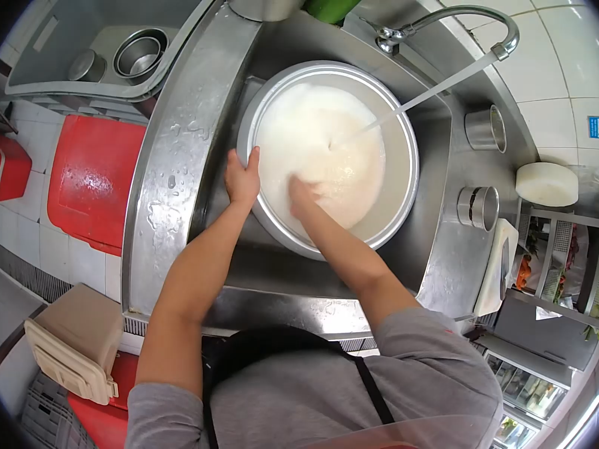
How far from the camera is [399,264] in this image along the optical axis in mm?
573

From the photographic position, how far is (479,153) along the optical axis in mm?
531

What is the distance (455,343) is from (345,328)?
28.4 centimetres

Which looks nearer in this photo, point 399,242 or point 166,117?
point 166,117

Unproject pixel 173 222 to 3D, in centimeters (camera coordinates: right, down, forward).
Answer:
(-17.9, -0.2, 29.4)

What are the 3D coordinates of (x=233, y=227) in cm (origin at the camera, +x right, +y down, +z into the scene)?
(-10.1, 0.5, 34.6)

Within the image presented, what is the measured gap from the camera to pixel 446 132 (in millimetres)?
489

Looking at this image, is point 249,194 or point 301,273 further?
point 301,273

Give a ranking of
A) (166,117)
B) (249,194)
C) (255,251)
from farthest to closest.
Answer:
(255,251) → (249,194) → (166,117)

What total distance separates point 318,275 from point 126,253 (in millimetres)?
601

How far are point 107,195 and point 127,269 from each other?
0.377 metres

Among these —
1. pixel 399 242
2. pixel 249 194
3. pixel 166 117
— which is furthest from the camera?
pixel 399 242

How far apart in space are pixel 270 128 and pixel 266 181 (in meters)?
0.113

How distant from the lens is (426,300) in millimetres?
514

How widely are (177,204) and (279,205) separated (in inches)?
8.99

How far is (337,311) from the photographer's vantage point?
0.412 metres

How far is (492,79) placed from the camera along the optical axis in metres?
0.328

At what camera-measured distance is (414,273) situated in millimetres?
522

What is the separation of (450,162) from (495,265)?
20.88 inches

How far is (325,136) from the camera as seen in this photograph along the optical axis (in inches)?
21.58

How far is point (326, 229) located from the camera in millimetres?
403

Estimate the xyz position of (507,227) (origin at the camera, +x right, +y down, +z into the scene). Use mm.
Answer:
(851, 15, 655)

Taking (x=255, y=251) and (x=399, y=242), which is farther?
(x=255, y=251)
